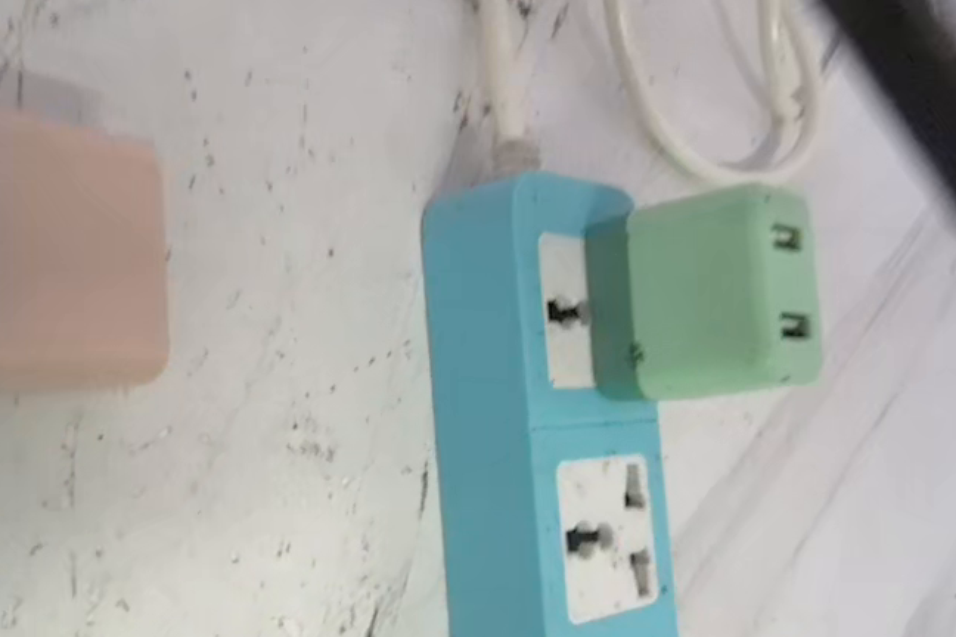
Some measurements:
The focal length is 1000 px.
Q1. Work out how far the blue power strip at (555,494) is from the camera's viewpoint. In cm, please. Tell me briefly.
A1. 22.5 centimetres from the camera.

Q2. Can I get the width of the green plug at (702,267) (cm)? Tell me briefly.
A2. Something like 4.9 centimetres.

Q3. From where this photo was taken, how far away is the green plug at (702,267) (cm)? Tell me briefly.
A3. It's roughly 21.6 centimetres from the lens.

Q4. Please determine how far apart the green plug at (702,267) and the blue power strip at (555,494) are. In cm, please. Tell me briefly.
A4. Approximately 5.7 centimetres.

